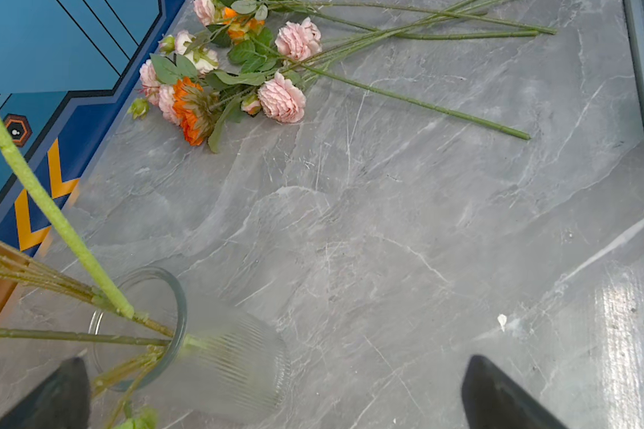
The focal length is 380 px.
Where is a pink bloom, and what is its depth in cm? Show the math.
Position in the image: (281, 98)
Opposite edges: (264, 83), (300, 119)
Size in the image = sqrt((300 - 264)^2 + (119 - 83)^2) = 51 px
Actual size ≈ 6.8 cm
Depth = focal length * actual size / size in the image = 380 * 6.8 / 51 = 50.7 cm
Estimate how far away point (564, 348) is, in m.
0.326
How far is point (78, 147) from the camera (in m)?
0.646
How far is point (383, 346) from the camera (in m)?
0.366
